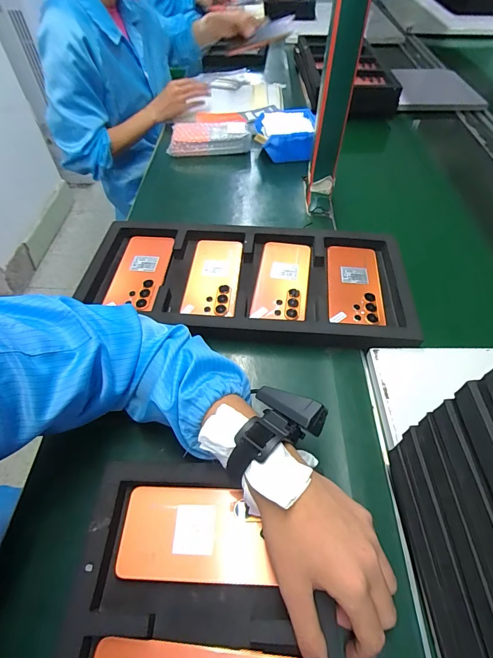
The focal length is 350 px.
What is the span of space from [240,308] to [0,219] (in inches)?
58.43

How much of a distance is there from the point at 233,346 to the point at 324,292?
160 millimetres

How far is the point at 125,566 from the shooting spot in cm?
31.1

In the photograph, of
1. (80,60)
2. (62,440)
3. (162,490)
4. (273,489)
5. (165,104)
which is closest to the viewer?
(273,489)

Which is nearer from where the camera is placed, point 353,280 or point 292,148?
point 353,280

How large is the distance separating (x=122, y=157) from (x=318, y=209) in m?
0.63

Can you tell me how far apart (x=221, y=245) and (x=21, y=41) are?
1848mm

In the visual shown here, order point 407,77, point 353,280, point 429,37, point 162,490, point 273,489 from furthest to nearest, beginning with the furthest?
point 429,37
point 407,77
point 353,280
point 162,490
point 273,489

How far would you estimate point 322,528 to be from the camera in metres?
0.28

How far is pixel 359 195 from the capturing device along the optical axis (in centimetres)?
113.2

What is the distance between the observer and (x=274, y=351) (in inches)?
18.92

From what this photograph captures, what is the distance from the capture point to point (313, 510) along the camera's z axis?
11.30 inches

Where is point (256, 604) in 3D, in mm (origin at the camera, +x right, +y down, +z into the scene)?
(8, 236, 299)

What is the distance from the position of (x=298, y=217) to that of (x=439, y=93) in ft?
3.10

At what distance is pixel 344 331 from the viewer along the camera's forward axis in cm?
45.8

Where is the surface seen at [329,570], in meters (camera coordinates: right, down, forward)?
(0.062, 0.182, 0.262)

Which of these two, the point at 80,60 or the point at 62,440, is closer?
the point at 62,440

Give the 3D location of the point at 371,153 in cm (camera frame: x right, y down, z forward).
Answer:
(36.2, -50.6, 100.7)

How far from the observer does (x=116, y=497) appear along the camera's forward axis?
0.34 m

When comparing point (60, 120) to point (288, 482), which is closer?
point (288, 482)

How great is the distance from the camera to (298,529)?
0.28 metres

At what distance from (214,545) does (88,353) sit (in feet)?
0.69

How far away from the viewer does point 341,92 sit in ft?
1.83
